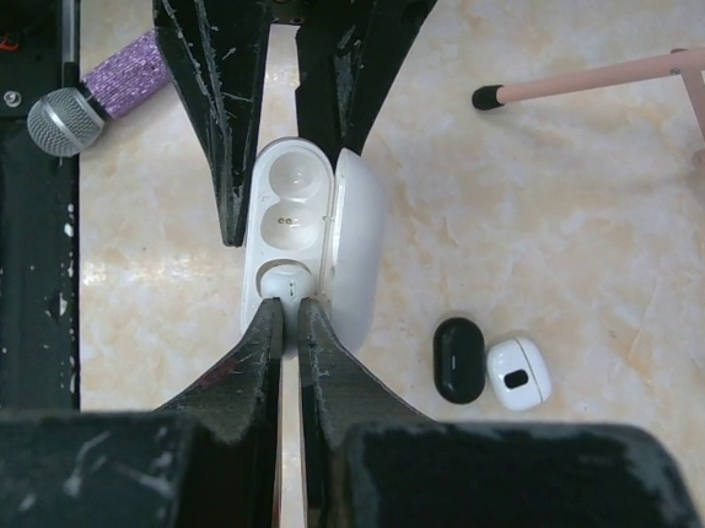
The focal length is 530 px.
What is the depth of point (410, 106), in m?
0.45
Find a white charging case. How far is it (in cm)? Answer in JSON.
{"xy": [317, 205], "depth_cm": 15.2}
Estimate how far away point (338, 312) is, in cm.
14.5
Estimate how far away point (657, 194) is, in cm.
44.5
